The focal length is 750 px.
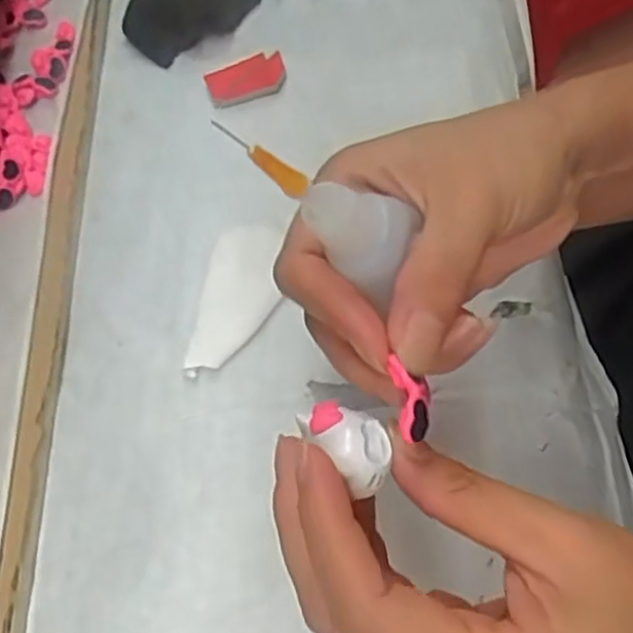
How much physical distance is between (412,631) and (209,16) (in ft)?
1.07

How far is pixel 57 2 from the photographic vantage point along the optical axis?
0.39m

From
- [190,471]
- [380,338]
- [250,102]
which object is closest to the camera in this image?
[380,338]

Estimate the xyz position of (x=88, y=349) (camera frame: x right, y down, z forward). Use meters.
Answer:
(-0.098, 0.014, 0.329)

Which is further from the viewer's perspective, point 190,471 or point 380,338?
point 190,471

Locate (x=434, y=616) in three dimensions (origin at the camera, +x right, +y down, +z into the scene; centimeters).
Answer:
(2.6, 6.5, 16.5)

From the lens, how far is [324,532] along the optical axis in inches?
6.73

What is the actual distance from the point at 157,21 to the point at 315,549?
0.31 m

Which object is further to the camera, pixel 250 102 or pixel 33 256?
pixel 250 102

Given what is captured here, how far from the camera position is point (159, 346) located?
325 millimetres

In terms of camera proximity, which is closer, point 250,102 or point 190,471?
point 190,471

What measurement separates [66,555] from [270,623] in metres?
0.09

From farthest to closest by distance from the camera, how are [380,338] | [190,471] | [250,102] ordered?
[250,102], [190,471], [380,338]

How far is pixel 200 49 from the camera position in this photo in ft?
1.28

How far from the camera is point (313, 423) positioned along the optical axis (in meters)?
0.19

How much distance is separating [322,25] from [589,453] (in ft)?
0.81

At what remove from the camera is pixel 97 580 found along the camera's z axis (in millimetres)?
291

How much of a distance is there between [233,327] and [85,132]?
0.415 ft

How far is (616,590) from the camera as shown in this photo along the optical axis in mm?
180

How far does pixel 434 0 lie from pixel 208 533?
0.28 m

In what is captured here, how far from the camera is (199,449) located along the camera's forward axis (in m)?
0.30

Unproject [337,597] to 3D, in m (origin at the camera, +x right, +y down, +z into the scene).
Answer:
(0.005, 0.061, 0.166)

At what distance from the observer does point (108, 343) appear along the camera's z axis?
1.079ft
